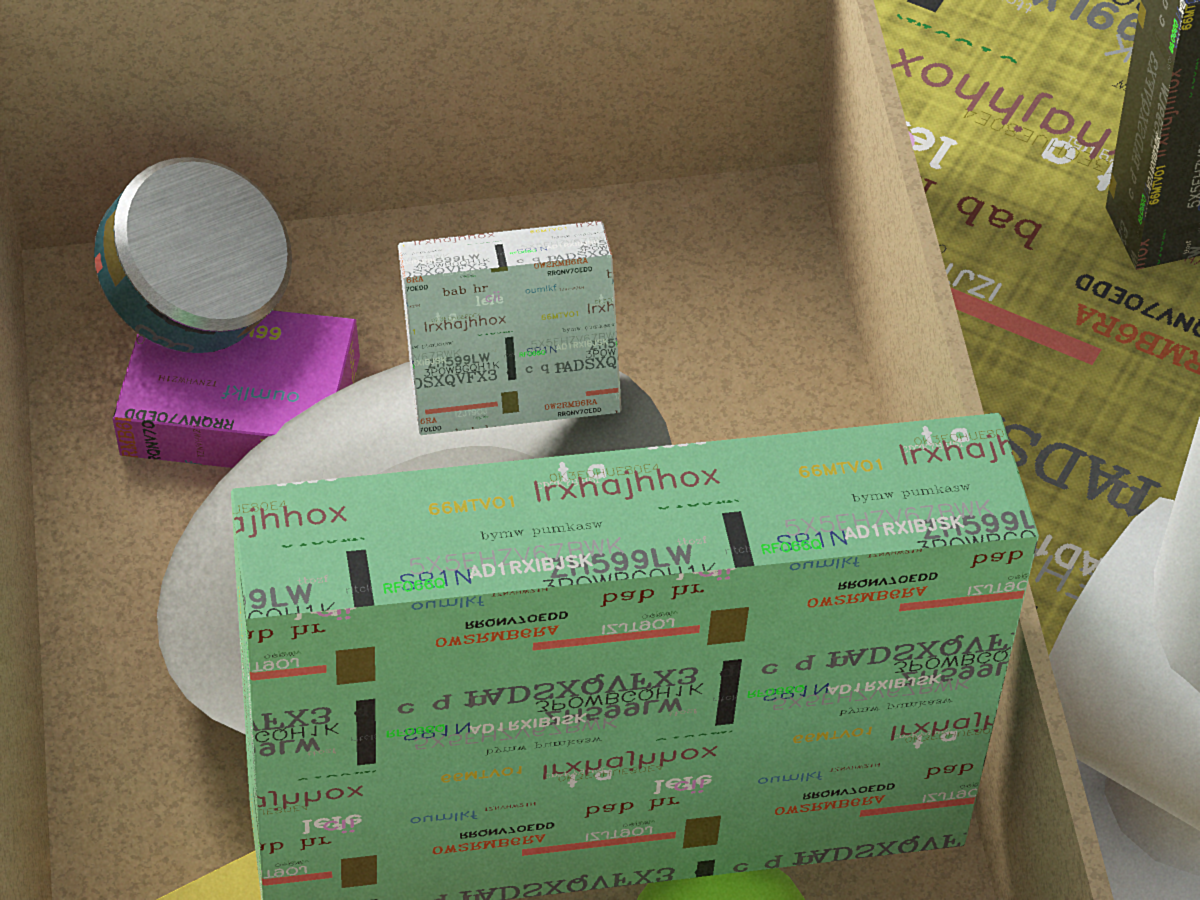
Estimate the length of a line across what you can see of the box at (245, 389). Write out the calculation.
Physical size ~ 11.3 cm
Opposite edges: (114, 413), (356, 370)
Size in pixels = sqrt((356 - 114)**2 + (413 - 370)**2) = 246 px
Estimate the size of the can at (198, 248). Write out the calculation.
Physical size ~ 8.8 cm
Opposite edges: (125, 322), (259, 188)
Size in pixels = sqrt((259 - 125)**2 + (322 - 188)**2) = 190 px
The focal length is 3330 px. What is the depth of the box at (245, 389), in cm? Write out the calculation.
Depth = focal length * physical size / size in pixels = 3330 * 11.3 / 246 = 153.0 cm
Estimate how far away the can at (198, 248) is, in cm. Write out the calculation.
Depth = focal length * physical size / size in pixels = 3330 * 8.8 / 190 = 154.2 cm
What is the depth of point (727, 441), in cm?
117.6
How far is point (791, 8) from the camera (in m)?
1.534
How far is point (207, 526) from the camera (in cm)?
145.7
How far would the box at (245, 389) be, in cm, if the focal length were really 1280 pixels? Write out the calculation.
Depth = focal length * physical size / size in pixels = 1280 * 11.3 / 246 = 58.8 cm
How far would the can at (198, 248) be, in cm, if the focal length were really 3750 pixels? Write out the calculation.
Depth = focal length * physical size / size in pixels = 3750 * 8.8 / 190 = 173.7 cm
